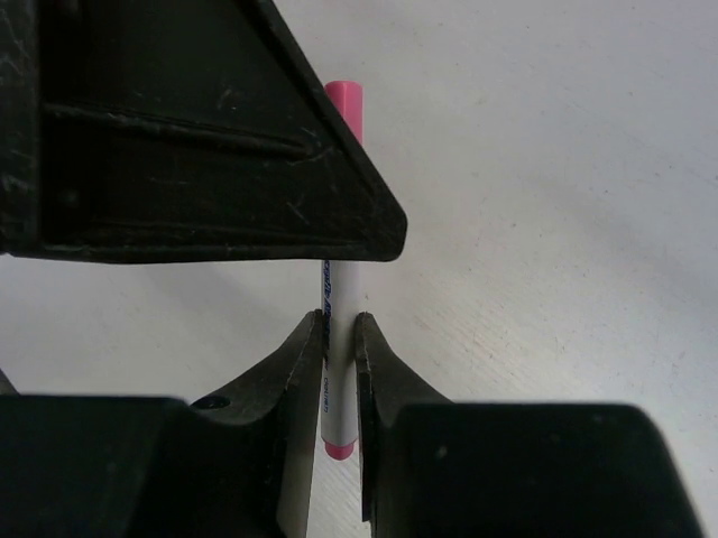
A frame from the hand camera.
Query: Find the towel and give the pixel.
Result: I can't tell, because I don't see any towel.
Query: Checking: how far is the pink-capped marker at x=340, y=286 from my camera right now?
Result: roughly 5.4 in
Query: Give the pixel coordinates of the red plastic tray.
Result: I don't see the red plastic tray anywhere in the frame.
